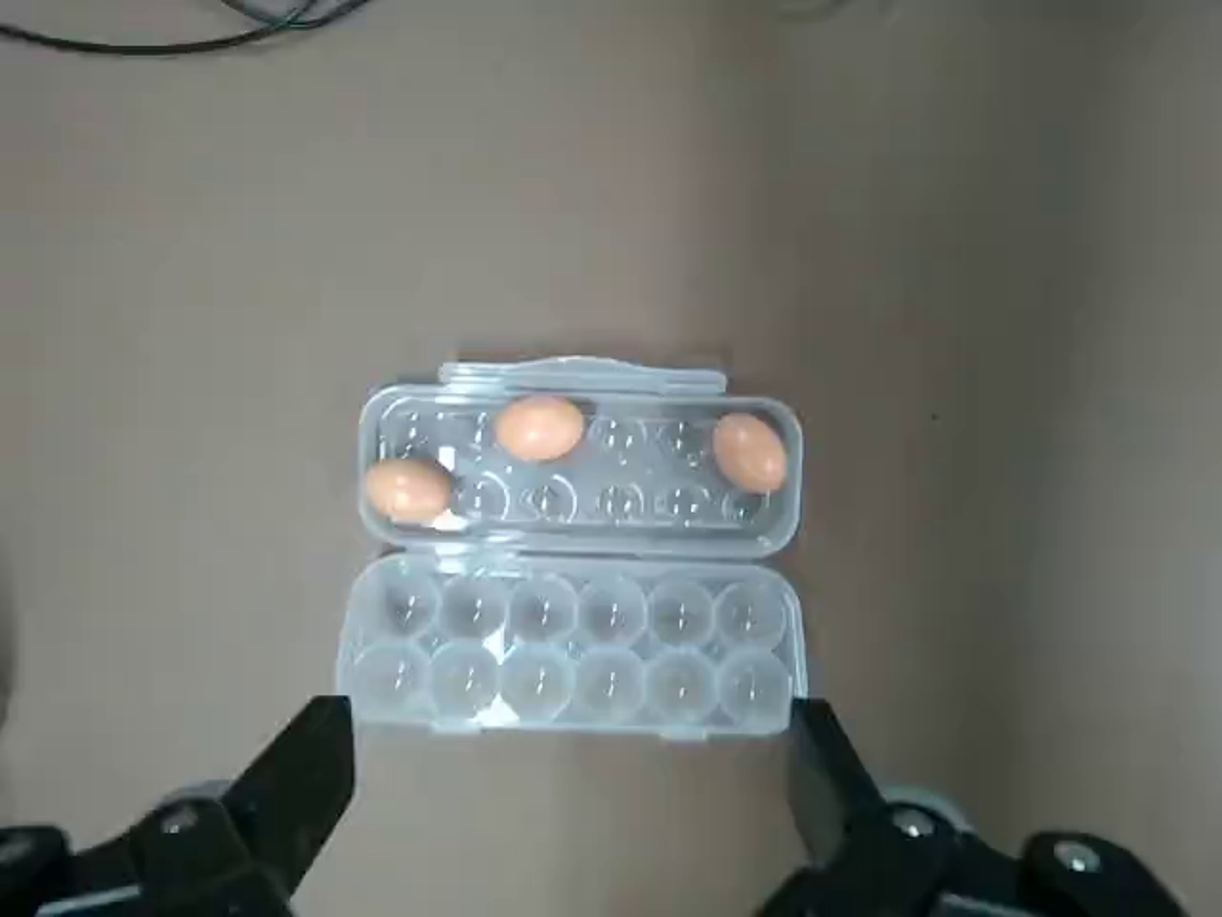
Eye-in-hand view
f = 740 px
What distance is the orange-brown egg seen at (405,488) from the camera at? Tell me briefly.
0.484 m, roughly.
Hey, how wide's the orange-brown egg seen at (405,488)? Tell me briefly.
Just about 0.054 m.
